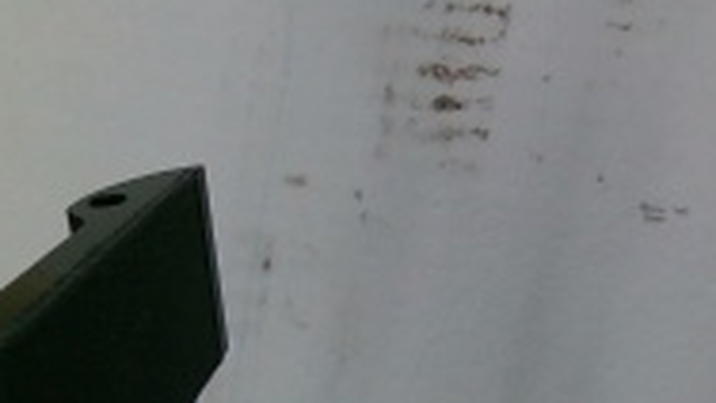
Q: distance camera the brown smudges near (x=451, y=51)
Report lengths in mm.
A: I'd say 288 mm.
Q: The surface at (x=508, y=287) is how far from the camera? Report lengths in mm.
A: 281 mm from the camera.
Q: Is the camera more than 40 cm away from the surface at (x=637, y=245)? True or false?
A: False.
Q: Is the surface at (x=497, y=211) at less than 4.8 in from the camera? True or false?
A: False.
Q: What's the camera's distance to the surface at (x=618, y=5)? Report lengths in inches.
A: Its depth is about 10.7 in.
